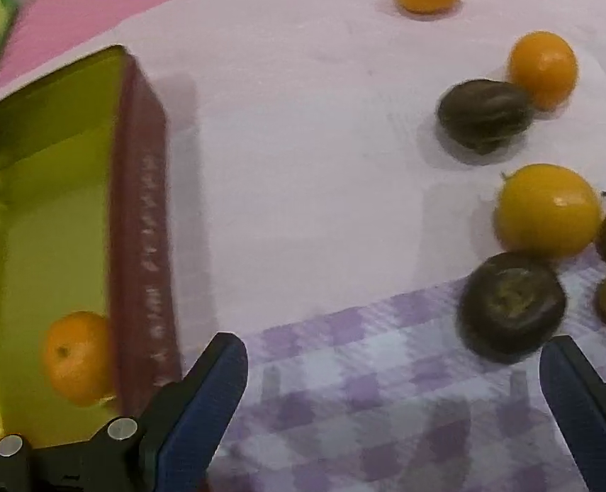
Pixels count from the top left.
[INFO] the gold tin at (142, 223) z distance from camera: 17.0 centimeters.
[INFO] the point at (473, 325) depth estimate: 13.8 centimeters.
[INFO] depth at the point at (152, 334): 15.1 centimeters.
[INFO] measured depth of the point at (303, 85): 21.7 centimeters.
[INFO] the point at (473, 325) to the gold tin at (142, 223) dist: 13.1 centimeters.
